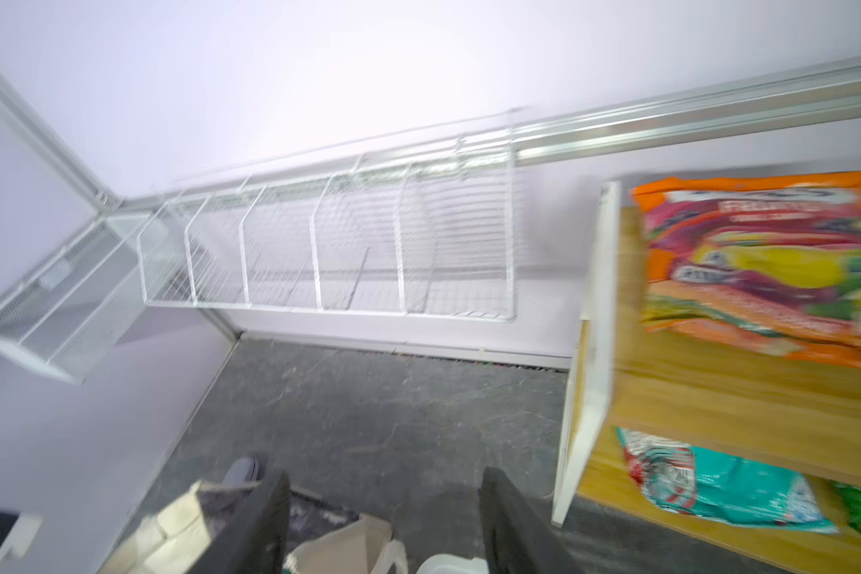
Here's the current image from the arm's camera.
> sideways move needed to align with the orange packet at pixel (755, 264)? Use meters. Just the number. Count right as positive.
+0.231
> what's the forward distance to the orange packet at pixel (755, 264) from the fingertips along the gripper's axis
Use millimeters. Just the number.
130
